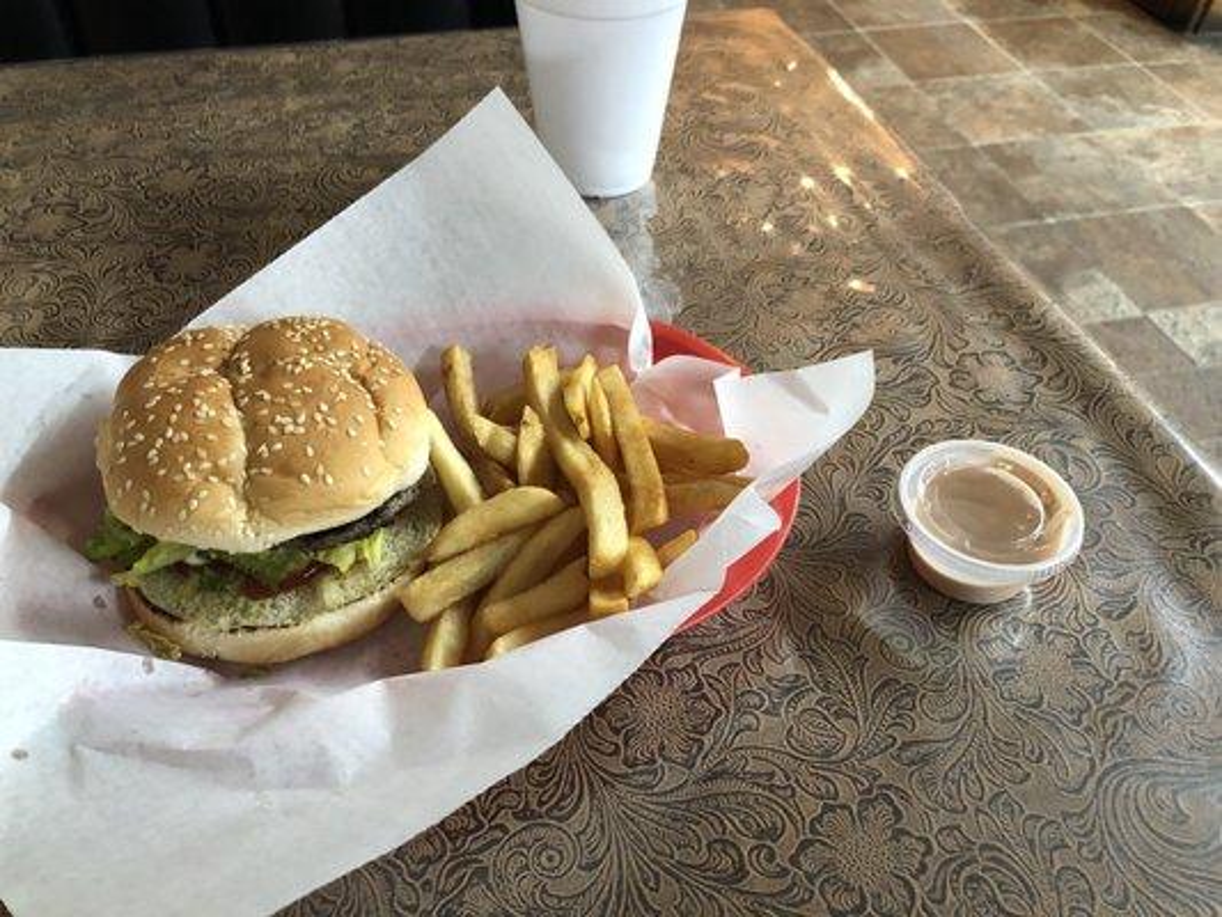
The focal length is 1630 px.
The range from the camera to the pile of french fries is 54 cm.
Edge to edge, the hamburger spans 11 cm.
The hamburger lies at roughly 51 cm from the camera.
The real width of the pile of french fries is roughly 10 cm.
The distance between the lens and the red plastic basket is 56 cm.
